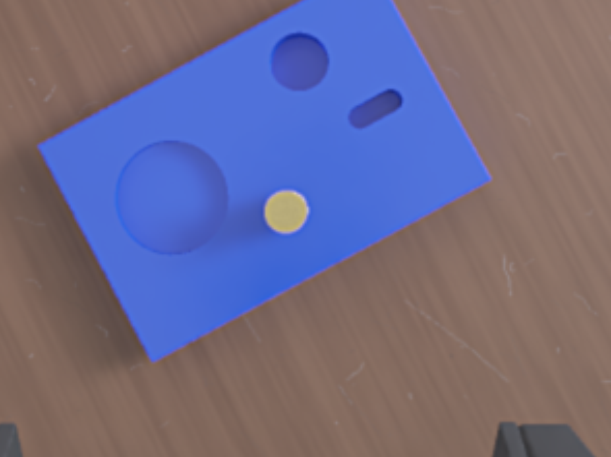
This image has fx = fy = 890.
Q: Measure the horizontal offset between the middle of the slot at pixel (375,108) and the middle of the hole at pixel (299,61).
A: about 28 millimeters
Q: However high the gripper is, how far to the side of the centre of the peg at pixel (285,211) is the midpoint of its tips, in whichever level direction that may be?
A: about 30 millimeters
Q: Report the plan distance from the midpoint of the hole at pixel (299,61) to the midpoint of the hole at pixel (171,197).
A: about 58 millimeters
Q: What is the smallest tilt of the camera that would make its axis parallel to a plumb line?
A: about 3°
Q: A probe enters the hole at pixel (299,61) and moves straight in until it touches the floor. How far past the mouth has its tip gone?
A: about 10 millimeters
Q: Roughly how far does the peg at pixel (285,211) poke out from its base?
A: about 17 millimeters
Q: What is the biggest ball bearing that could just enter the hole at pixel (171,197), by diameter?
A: about 36 millimeters
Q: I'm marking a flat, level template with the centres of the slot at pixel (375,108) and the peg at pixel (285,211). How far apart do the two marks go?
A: about 42 millimeters
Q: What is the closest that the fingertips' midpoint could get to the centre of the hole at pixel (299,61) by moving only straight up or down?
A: about 76 millimeters
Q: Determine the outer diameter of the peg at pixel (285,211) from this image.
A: about 12 millimeters
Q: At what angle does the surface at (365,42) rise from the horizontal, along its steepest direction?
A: about 0°
